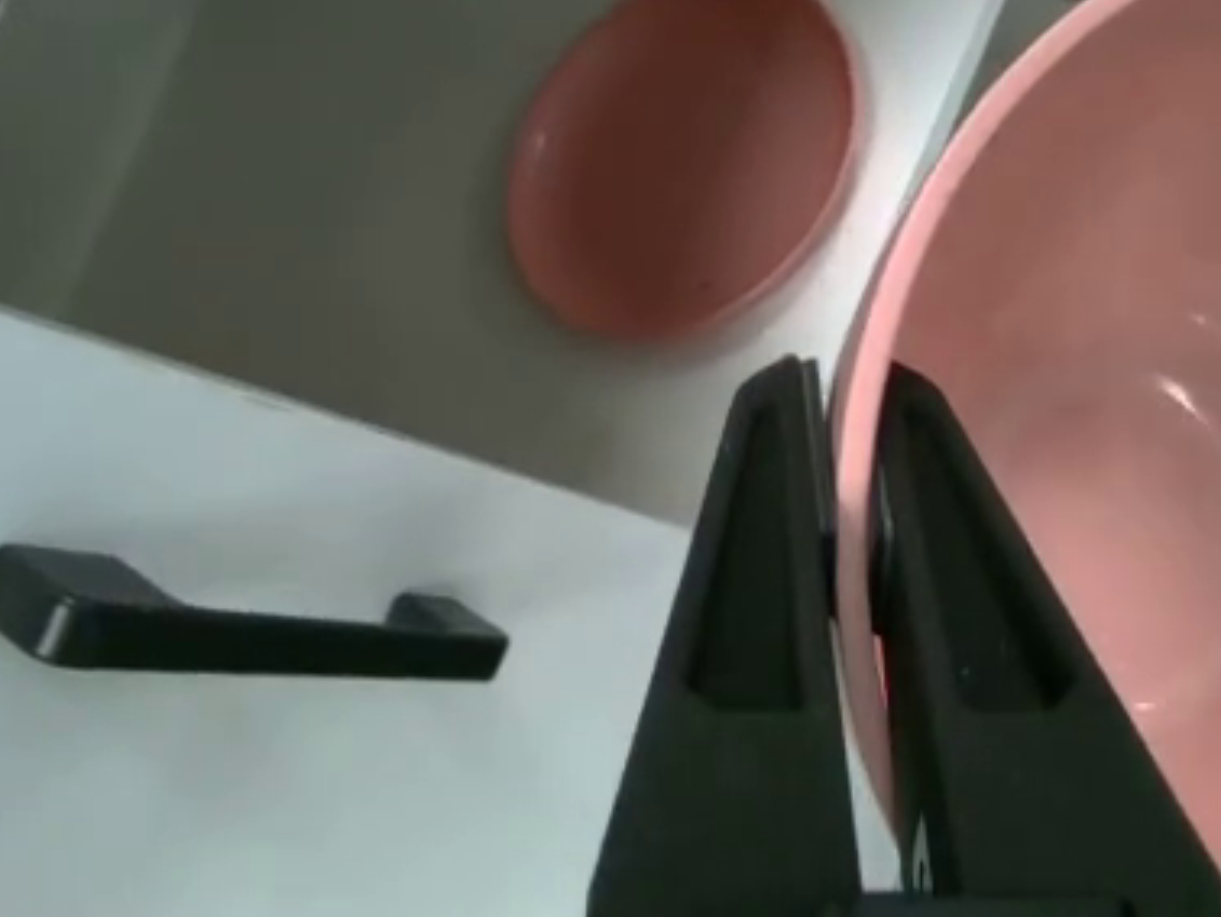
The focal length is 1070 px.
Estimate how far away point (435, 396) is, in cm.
47.7
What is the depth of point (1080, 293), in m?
0.165
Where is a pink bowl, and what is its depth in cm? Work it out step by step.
Pixel: (684, 150)
Opposite edges: (540, 300), (828, 11)
Size in the image = sqrt((828 - 540)^2 + (300 - 11)^2) = 408 px
True size ≈ 16.6 cm
Depth = focal length * true size / size in the image = 1070 * 16.6 / 408 = 43.5 cm
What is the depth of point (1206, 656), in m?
0.179
